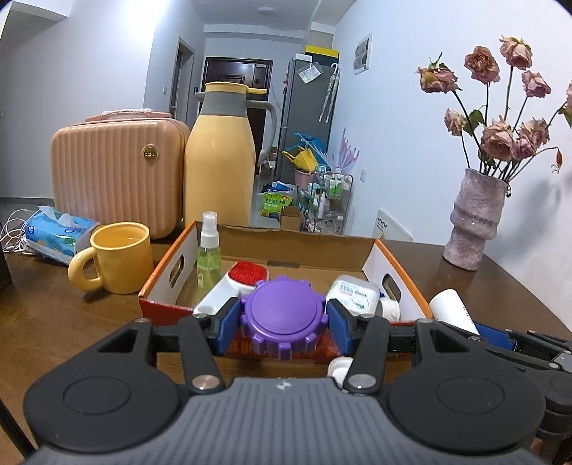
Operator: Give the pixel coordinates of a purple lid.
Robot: <283, 316>
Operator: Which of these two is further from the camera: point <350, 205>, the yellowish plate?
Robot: This photo doesn't show any yellowish plate.
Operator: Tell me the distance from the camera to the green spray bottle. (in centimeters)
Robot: Looks like 31.4 centimeters.
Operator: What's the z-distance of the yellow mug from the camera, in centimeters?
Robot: The camera is 30.6 centimeters from the yellow mug.
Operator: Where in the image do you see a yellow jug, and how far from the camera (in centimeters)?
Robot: <220, 157>, 43.9 centimeters
